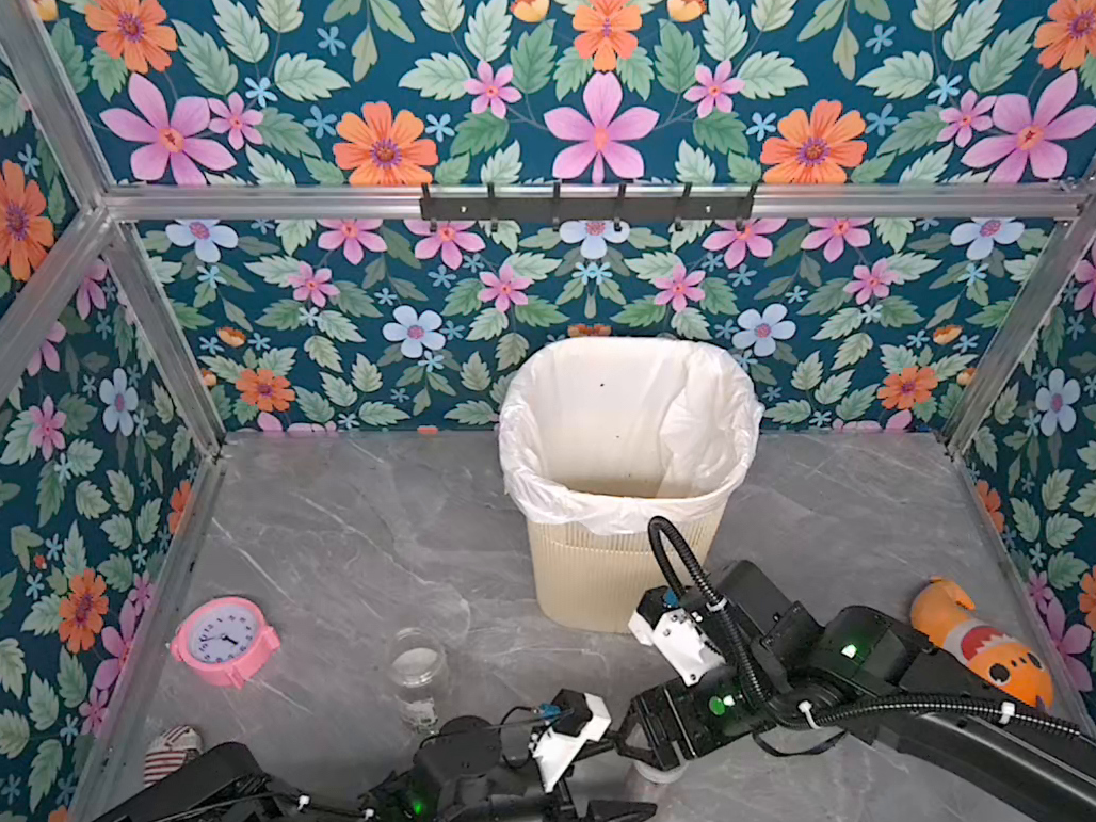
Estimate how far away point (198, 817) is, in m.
0.496
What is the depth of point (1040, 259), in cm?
102.0
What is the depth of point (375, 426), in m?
1.252
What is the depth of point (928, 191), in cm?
96.0
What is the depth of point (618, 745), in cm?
71.2
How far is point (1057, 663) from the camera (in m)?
1.032
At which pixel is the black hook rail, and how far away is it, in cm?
(489, 206), 93.4 cm
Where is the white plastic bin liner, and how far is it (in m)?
(623, 435), 0.984 m
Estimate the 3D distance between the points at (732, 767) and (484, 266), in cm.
69.9
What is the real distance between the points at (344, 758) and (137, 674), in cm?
33.6
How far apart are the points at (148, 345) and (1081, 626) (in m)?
1.300
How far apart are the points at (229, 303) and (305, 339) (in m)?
0.109
